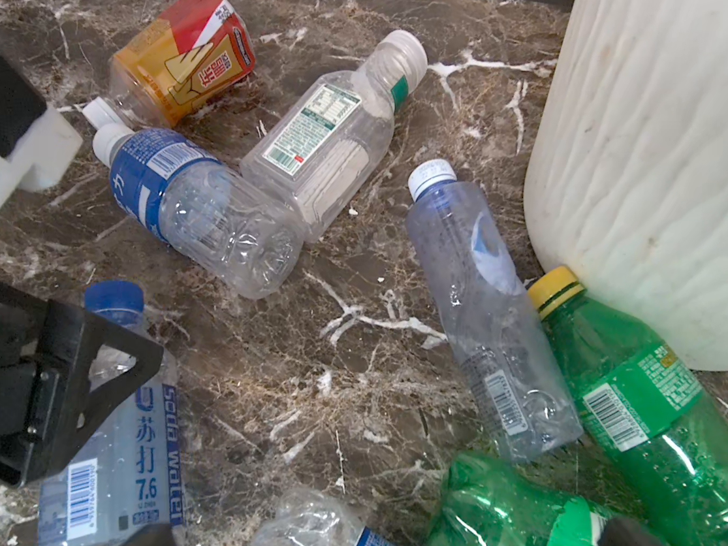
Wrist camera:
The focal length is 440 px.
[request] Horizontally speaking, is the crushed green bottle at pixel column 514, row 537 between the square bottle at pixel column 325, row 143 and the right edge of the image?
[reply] Yes.
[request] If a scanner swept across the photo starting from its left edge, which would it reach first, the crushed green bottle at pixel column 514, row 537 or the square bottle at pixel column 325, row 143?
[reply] The square bottle.
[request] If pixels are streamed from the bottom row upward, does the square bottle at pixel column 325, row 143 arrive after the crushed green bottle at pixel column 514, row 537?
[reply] Yes.
